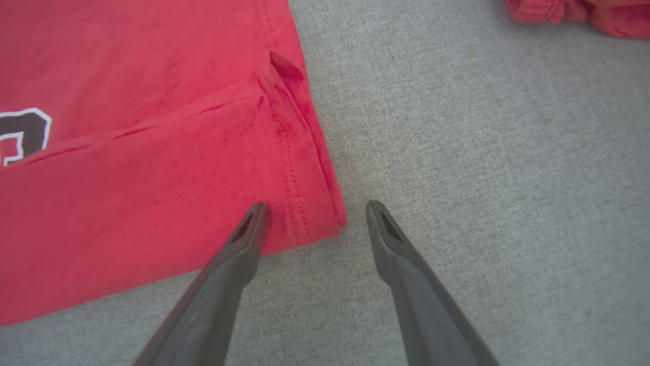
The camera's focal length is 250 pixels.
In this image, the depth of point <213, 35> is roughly 0.14 m.
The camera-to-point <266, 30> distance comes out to 0.14 m.
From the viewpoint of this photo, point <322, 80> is 0.13 m away.
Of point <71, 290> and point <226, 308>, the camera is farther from point <71, 290>.
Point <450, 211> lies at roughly 0.11 m from the camera.
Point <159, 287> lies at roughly 0.12 m from the camera.
